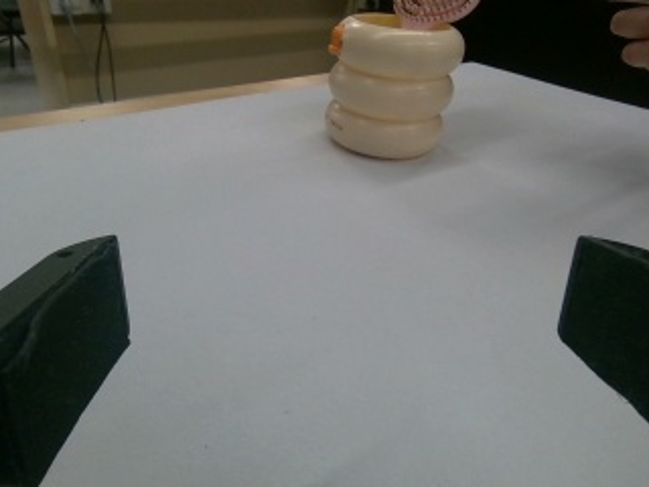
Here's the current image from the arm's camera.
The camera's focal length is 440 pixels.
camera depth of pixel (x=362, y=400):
7.1 inches
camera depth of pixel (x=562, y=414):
7.3 inches
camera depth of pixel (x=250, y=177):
13.0 inches
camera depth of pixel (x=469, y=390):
7.5 inches
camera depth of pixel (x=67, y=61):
52.6 inches
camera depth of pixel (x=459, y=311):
9.1 inches
